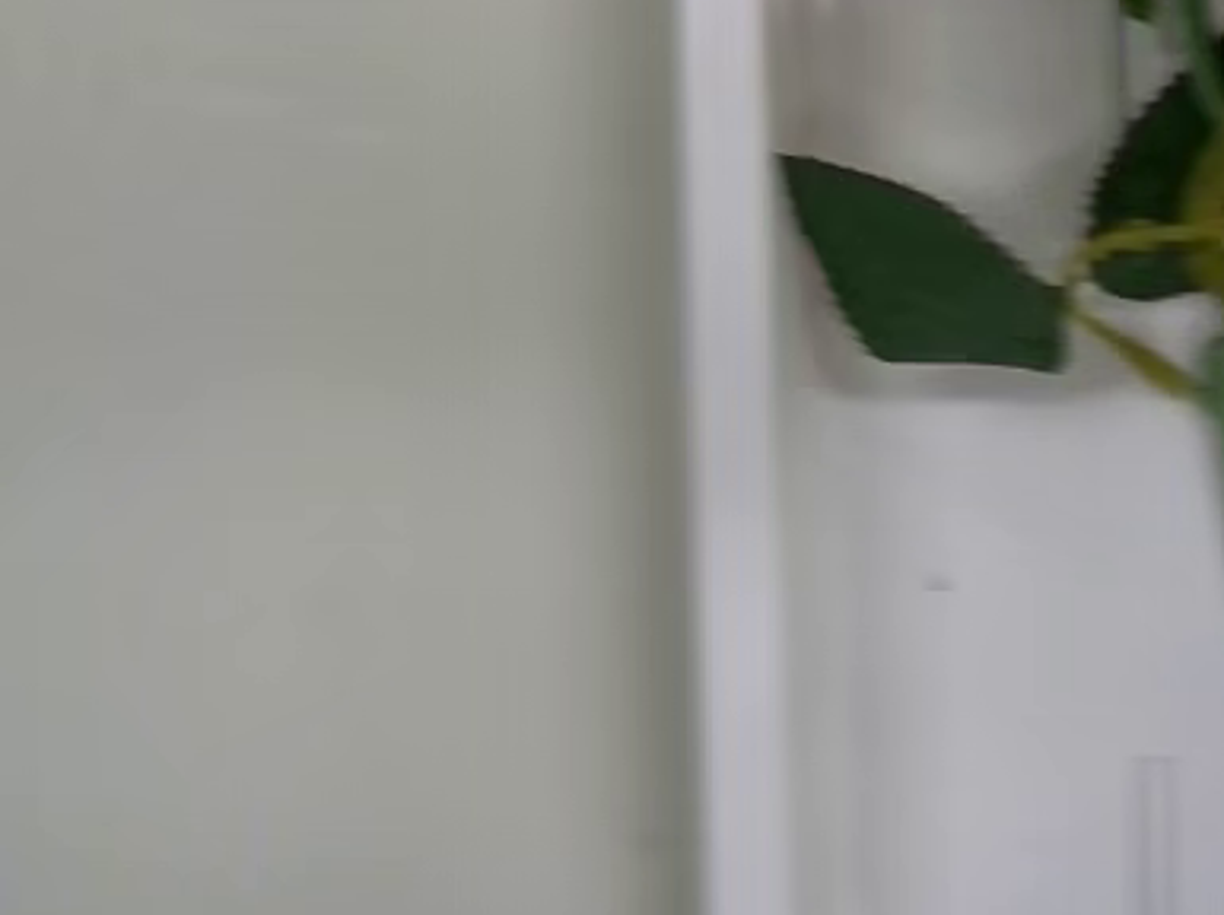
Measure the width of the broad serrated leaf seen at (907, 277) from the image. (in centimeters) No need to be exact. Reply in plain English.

The broad serrated leaf seen at (907, 277) has a width of 3 centimeters.

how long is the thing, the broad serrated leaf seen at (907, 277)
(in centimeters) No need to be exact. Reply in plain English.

Lengthwise, the broad serrated leaf seen at (907, 277) comes in at around 4 centimeters.

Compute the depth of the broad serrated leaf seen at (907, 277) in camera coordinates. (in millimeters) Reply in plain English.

From the lens, the broad serrated leaf seen at (907, 277) is about 204 millimeters away.

